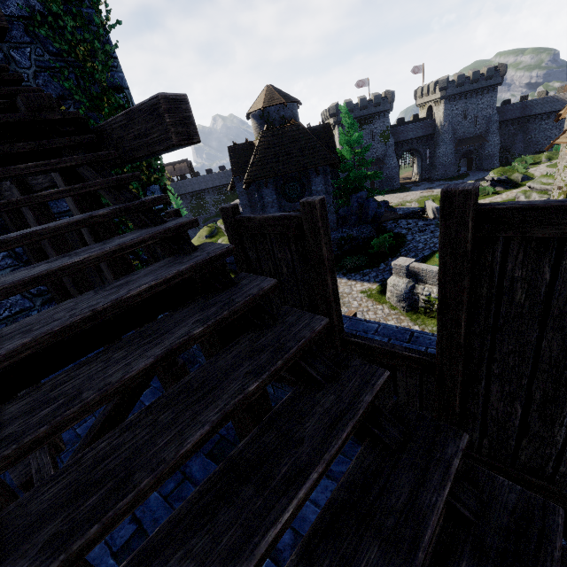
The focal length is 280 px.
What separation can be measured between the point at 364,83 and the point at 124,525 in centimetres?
7278

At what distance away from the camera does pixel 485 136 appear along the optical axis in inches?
2162

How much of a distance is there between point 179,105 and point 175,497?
3.86 m

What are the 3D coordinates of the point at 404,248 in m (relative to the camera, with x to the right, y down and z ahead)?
(8.83, -2.56, 20.70)

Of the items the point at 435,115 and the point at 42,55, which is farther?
the point at 435,115

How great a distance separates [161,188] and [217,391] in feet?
28.1

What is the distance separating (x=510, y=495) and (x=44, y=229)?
264 centimetres

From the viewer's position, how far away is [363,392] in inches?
51.0

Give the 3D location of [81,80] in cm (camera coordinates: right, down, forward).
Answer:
(-476, -478, 666)

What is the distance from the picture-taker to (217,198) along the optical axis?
61.3 meters

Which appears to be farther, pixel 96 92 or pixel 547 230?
pixel 96 92

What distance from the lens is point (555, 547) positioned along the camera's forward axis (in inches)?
39.1

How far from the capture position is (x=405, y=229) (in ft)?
74.2

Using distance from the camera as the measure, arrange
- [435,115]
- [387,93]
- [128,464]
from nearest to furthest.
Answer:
[128,464]
[387,93]
[435,115]

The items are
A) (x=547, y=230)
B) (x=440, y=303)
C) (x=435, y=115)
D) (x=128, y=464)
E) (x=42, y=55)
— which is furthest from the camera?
(x=435, y=115)

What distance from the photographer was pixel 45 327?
4.06 feet

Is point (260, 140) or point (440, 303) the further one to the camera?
point (260, 140)

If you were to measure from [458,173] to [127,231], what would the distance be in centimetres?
6713

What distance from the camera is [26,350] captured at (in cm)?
116

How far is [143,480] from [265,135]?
23919mm

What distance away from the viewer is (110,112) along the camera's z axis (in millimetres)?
7070

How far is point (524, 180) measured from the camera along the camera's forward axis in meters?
31.8

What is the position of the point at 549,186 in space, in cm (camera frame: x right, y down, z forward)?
(2230, -813, 2375)
